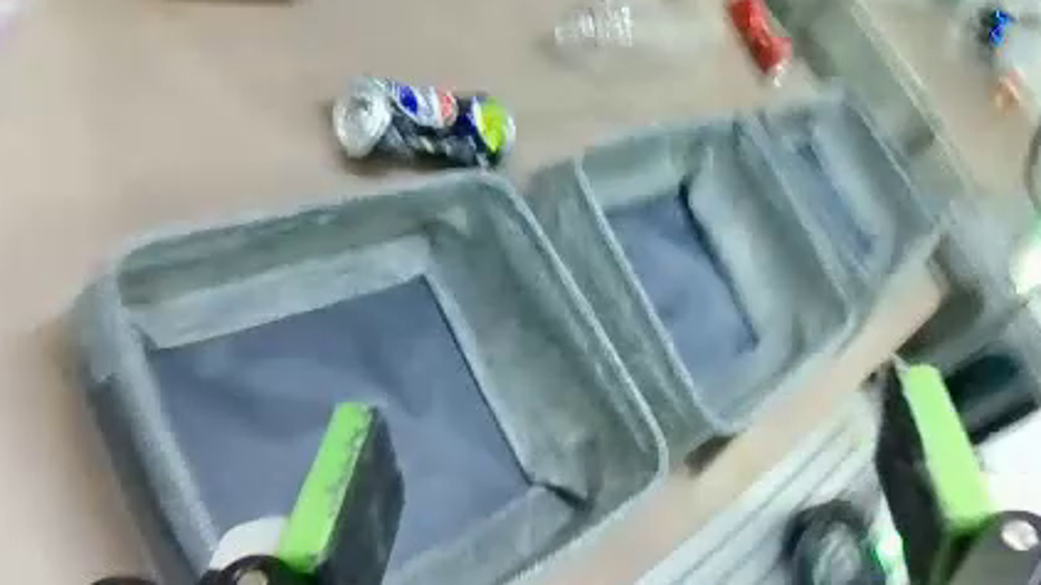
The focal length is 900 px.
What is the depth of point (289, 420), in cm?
47.2
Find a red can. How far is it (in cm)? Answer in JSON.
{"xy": [761, 30], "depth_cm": 111.0}
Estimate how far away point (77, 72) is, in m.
0.52
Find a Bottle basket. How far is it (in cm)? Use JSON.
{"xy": [378, 378], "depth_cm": 52.1}
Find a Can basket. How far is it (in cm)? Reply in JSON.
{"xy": [827, 186], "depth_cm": 103.9}
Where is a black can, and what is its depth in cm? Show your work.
Location: (420, 124)
Edge pixels: (330, 116), (515, 132)
Apparent span = √((515 - 330)² + (132 - 116)²) = 186 px
Physical span ≈ 13.5 cm
Depth = focal length × physical span / apparent span = 900 × 13.5 / 186 = 65.3 cm
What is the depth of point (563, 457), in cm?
54.4
